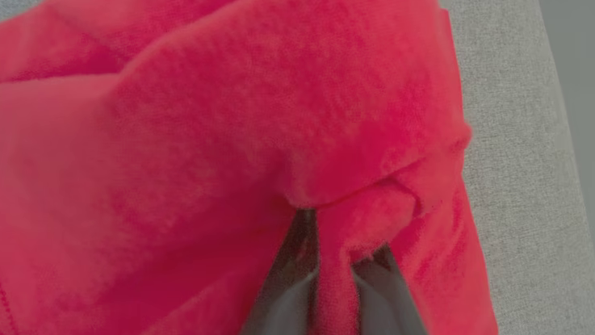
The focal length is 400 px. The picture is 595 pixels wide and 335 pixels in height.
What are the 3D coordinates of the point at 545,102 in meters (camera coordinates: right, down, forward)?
(0.169, -0.044, 0.250)

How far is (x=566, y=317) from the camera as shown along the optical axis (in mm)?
227

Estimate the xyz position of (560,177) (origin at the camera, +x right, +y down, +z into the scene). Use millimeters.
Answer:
(176, 7, 245)

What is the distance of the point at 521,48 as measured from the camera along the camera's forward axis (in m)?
0.251

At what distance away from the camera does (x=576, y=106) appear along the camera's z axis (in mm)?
638

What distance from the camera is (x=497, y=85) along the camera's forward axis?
24.1 cm

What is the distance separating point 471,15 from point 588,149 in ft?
1.760

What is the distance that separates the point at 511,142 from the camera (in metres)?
0.238

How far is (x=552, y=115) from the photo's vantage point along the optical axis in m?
0.250

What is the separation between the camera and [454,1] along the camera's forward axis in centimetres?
24.4

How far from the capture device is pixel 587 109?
25.19 inches

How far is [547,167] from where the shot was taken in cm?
24.3

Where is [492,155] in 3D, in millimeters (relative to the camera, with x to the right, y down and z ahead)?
(122, -7, 233)
